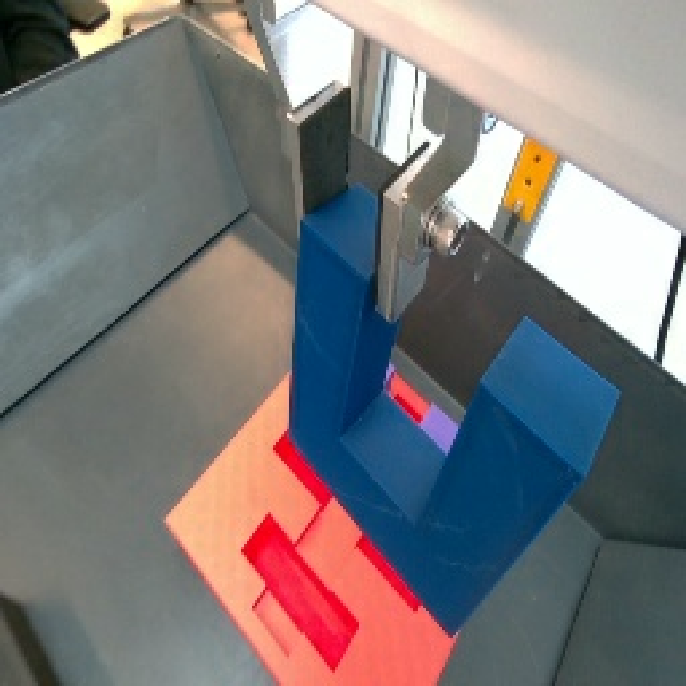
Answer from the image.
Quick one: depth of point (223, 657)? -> It's roughly 36.1 centimetres from the lens.
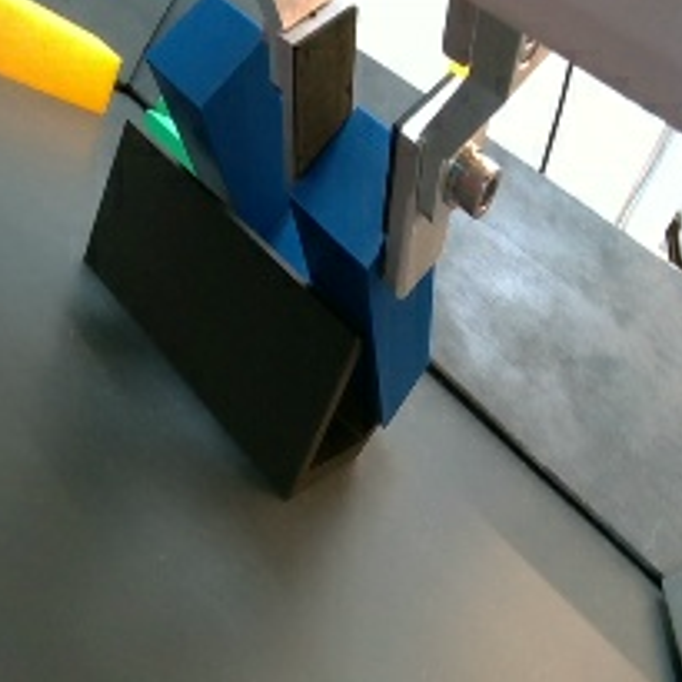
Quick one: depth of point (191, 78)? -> It's roughly 16.2 centimetres from the lens.
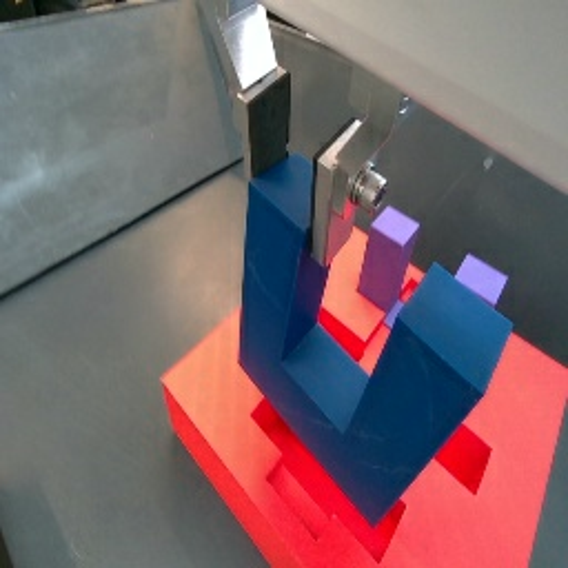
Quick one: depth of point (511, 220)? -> It's roughly 34.1 centimetres from the lens.
